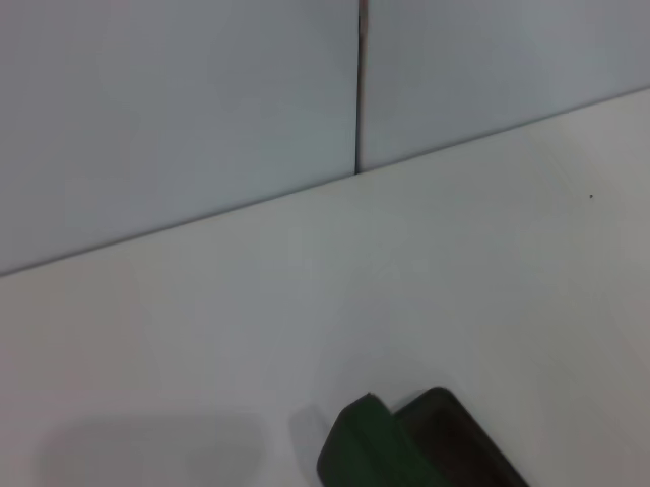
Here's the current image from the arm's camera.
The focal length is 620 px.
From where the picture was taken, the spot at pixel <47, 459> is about three hundred thirteen millimetres away.
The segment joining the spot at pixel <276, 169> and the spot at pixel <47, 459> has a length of two hundred five millimetres.
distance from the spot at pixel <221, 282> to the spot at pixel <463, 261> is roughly one hundred forty-five millimetres
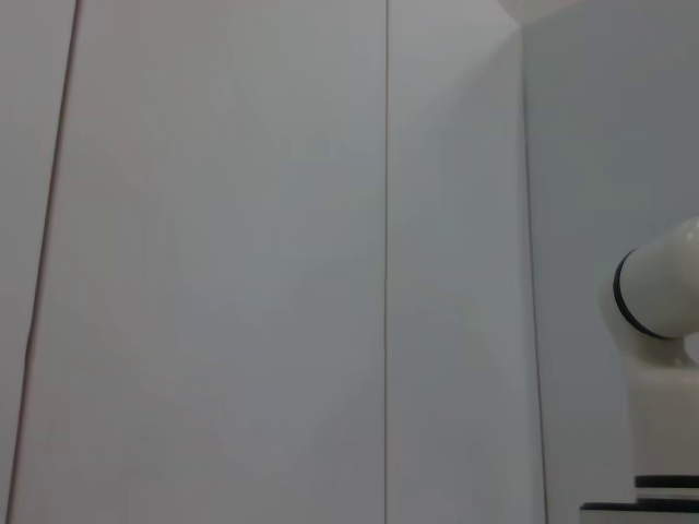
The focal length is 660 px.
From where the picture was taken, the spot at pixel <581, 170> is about one thousand forty-two millimetres away.
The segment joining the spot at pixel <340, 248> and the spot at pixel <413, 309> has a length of one hundred forty-three millimetres.
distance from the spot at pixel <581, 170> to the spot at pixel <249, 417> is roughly seven hundred seven millimetres
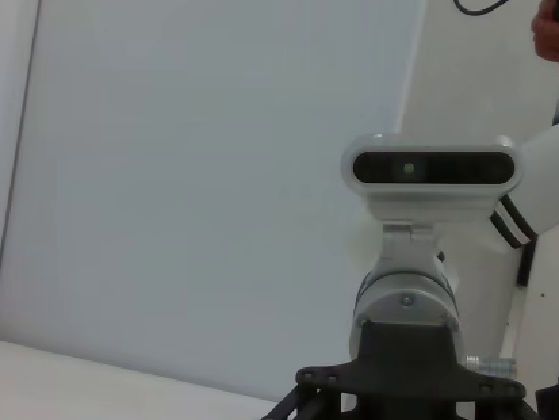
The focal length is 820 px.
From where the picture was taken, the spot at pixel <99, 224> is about eight hundred fifty-three millimetres away.
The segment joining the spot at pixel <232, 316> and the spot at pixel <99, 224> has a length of one hundred sixty-eight millimetres.
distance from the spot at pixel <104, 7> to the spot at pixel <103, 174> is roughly one hundred sixty-eight millimetres
